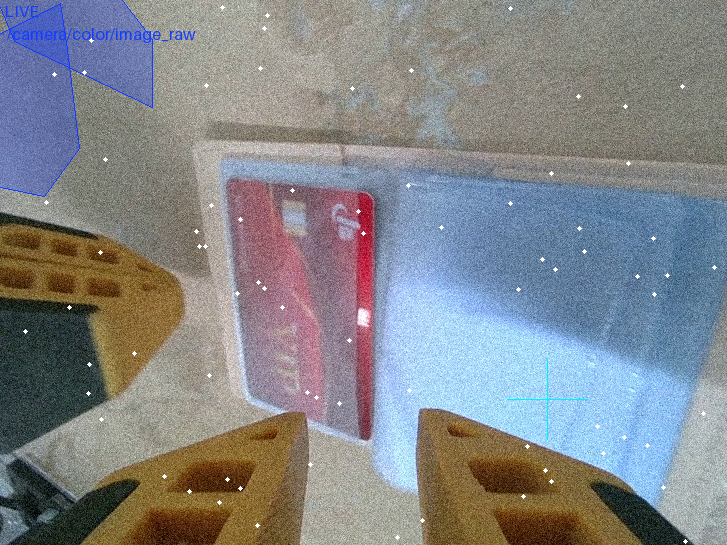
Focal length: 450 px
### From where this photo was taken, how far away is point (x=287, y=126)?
Point (x=287, y=126) sits about 139 millimeters away.

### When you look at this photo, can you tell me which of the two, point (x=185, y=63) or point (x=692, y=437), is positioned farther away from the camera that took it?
Point (x=185, y=63) is farther.

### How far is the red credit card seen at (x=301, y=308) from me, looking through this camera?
It's roughly 151 millimeters from the lens.

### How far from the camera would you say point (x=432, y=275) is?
Looks like 122 millimeters.

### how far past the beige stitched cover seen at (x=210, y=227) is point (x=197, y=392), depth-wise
I'd say 43 millimeters.

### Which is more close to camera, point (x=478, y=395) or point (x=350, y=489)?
Closer: point (x=478, y=395)

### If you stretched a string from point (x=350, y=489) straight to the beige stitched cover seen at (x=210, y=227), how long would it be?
Straight line: 118 millimeters.

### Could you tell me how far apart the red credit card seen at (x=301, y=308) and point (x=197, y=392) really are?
Somewhere around 99 millimeters.

